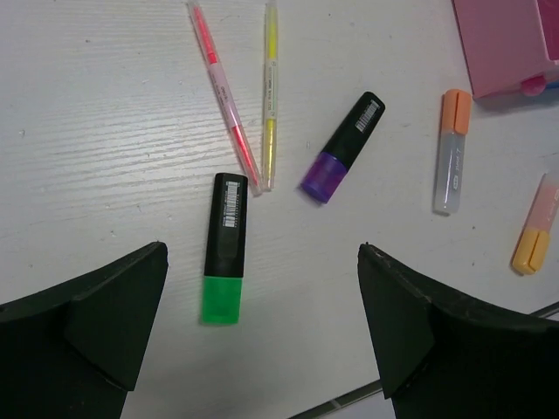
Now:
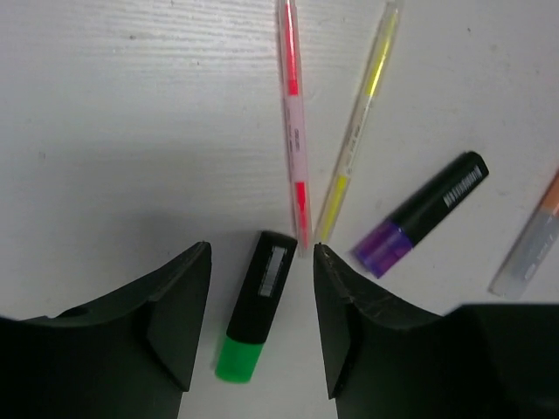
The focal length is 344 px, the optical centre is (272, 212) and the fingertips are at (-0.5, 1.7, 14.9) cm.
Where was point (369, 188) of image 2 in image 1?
[296, 130]
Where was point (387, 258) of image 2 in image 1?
[330, 183]
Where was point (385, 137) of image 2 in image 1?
[294, 89]
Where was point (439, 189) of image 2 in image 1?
[351, 121]
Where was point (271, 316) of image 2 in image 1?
[242, 246]
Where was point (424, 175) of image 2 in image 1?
[337, 117]
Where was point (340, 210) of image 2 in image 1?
[276, 146]
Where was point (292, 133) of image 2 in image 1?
[219, 91]
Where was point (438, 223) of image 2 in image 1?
[362, 148]
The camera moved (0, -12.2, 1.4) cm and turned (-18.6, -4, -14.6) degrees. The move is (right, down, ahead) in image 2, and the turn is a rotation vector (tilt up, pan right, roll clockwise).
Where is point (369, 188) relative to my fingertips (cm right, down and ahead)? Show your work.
In image 1: (296, 130)
Lens distortion: small
With the camera's turn undone = (296, 130) rotated by (18.6, 4, 14.6) degrees = (364, 11)
Parallax in y = 11 - 188 = -177 px
Pixels from centre = 11 - 212 = -201 px
Depth = (focal length * move down - pixels from centre * move ahead) / parallax = (344 * (-12.2) - (-201) * 1.4) / (-177) = (-4196.8 - (-281.4)) / (-177) = -3915.4 / (-177) = 22.1 cm
Right of the camera = (x - centre x) * depth / focal length = (369 - 272) * 22.1 / 344 = 6.2 cm
Down from the camera = (y - centre y) * depth / focal length = (188 - 212) * 22.1 / 344 = -1.5 cm
From the fingertips = (right, down, depth) - fingertips = (6.2, -1.5, 22.1) - (-0.5, 1.7, 14.9) = (6.7, -3.2, 7.2) cm
Between the fingers? no
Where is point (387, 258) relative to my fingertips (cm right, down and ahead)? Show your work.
In image 1: (330, 183)
Lens distortion: small
With the camera's turn undone = (330, 183) rotated by (18.6, 4, 14.6) degrees = (382, 84)
Parallax in y = 84 - 258 = -174 px
Pixels from centre = 84 - 212 = -128 px
Depth = (focal length * move down - pixels from centre * move ahead) / parallax = (344 * (-12.2) - (-128) * 1.4) / (-174) = (-4196.8 - (-179.2)) / (-174) = -4017.6 / (-174) = 23.1 cm
Right of the camera = (x - centre x) * depth / focal length = (387 - 272) * 23.1 / 344 = 7.7 cm
Down from the camera = (y - centre y) * depth / focal length = (258 - 212) * 23.1 / 344 = 3.1 cm
From the fingertips = (right, down, depth) - fingertips = (7.7, 3.1, 23.1) - (-0.5, 1.7, 14.9) = (8.2, 1.4, 8.2) cm
Between the fingers? no
